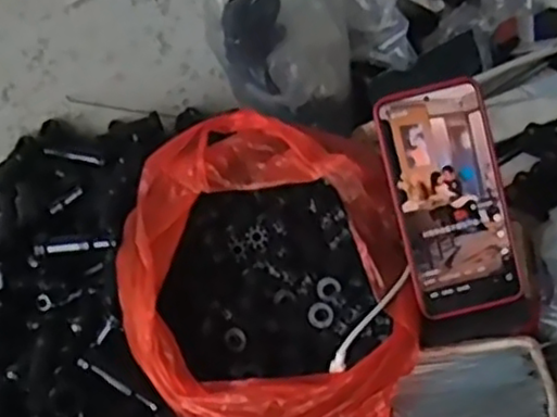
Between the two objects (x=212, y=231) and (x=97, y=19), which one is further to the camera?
(x=97, y=19)

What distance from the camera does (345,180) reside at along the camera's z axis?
54.1 cm

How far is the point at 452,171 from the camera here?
51.9 cm

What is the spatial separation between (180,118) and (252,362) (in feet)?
1.050

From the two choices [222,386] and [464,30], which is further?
[464,30]

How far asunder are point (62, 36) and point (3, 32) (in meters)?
0.053

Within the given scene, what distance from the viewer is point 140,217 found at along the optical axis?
570 mm

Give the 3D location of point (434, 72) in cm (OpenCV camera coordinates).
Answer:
(16.5, -14.3, 77.0)

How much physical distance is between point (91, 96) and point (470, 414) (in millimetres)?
493

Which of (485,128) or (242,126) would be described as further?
(242,126)

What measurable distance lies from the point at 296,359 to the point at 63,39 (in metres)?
0.404

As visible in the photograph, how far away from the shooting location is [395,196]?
524mm

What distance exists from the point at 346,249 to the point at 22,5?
1.263ft

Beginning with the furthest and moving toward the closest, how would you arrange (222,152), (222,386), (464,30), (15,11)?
1. (464,30)
2. (15,11)
3. (222,152)
4. (222,386)

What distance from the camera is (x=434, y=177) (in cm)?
51.9

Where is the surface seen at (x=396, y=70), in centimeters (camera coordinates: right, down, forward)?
(12.4, -14.5, 76.8)

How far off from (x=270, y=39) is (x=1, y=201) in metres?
0.288

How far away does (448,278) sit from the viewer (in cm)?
52.4

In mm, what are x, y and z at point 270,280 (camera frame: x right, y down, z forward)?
(-6, 57, 575)

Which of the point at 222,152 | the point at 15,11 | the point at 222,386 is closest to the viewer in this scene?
the point at 222,386

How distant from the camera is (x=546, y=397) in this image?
19.36 inches

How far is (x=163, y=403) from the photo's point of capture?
1.747 ft

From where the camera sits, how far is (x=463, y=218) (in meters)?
0.519
